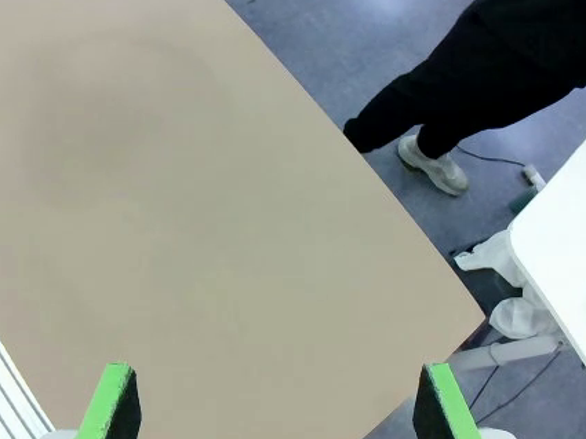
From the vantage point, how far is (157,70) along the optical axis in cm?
76.2

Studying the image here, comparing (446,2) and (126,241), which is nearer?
(126,241)

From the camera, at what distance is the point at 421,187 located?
1874 mm

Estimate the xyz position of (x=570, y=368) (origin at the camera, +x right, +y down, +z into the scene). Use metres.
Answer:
(1.134, 0.584, 1.752)

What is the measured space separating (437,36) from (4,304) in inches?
85.91

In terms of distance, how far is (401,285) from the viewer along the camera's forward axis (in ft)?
2.39

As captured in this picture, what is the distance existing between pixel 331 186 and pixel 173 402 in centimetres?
38.9

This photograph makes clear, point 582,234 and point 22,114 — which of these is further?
point 582,234

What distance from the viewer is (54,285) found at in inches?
24.13

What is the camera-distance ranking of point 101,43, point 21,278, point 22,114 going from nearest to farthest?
point 21,278
point 22,114
point 101,43

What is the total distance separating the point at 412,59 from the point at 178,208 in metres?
1.73

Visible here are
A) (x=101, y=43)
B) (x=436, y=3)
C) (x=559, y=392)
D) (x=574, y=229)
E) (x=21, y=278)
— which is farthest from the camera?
(x=436, y=3)

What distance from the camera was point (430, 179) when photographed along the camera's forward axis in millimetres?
1894

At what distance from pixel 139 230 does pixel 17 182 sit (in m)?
0.20

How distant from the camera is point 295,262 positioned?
702mm

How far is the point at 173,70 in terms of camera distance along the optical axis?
769mm

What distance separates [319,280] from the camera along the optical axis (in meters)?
0.70

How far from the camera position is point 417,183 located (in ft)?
6.15

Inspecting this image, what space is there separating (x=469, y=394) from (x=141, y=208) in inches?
55.68

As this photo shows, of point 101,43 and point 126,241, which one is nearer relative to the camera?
point 126,241

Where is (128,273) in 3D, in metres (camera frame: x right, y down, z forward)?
(-0.220, 0.071, 0.643)

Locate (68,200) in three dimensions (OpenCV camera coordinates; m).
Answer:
(-0.316, -0.030, 0.657)

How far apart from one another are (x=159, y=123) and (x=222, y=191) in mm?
148
